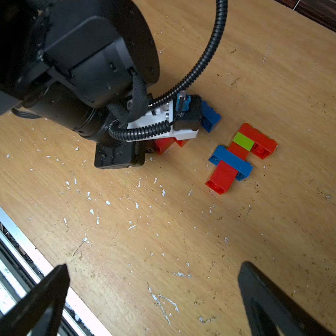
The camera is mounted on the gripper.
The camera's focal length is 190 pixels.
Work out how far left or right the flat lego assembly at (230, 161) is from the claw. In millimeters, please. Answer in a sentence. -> Measured left/right from the fingertips, the flat lego assembly at (230, 161) sits 128mm right.
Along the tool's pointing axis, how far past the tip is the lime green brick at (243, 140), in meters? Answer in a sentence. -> Along where the gripper points, the separation between its tips and the lime green brick at (243, 140) is 0.234m.
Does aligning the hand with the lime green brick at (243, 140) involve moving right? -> yep
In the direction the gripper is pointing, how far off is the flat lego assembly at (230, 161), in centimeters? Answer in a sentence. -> Looking down the gripper's axis, the fingertips are behind the flat lego assembly at (230, 161) by 21.1cm.
